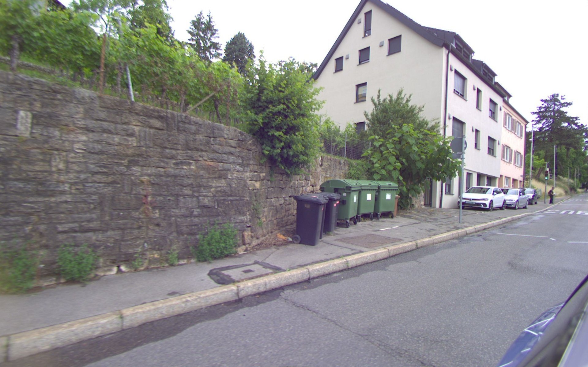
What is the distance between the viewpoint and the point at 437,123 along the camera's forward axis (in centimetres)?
1781

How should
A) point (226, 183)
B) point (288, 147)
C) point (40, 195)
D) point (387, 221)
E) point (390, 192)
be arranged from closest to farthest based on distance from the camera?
point (40, 195) → point (226, 183) → point (288, 147) → point (387, 221) → point (390, 192)

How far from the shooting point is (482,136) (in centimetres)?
2238

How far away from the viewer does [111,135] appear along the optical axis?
15.3ft

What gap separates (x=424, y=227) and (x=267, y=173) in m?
5.85

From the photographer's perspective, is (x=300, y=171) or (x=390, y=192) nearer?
(x=300, y=171)

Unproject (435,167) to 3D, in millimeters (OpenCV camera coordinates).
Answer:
(7295, -590, 15250)

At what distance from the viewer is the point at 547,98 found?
6465cm

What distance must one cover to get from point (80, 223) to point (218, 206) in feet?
6.99

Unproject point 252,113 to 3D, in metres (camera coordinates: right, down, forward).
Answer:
(-0.78, -1.35, 6.38)

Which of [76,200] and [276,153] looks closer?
[76,200]

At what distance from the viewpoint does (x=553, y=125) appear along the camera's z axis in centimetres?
6406

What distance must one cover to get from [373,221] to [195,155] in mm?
7181

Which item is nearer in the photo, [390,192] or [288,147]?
[288,147]

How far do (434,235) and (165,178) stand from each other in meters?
7.19

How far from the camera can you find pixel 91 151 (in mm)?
4463

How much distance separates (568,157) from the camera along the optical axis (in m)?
71.8

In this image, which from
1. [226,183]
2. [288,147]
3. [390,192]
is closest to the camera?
[226,183]

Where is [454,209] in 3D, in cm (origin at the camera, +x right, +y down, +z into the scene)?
(885, 154, 1640)

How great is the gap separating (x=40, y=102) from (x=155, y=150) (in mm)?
1561

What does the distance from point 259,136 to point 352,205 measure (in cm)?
401

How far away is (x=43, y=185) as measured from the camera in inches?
158

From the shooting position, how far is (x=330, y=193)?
8.17 metres
